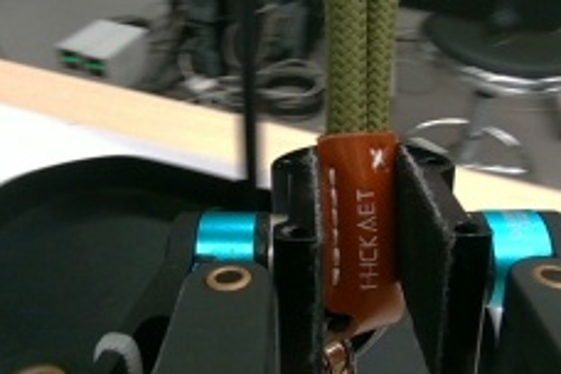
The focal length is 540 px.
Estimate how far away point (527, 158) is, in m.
1.580
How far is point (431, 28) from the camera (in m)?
1.085
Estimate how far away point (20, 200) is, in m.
0.329
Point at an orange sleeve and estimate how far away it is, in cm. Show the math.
Pixel: (360, 237)
Opposite edges: (355, 133), (365, 332)
Size in pixels = √((365 - 355)² + (332 - 133)²) = 199 px
Physical size ≈ 3.5 cm
Distance from the camera = focal length × physical size / size in pixels = 540 × 3.5 / 199 = 9.5 cm
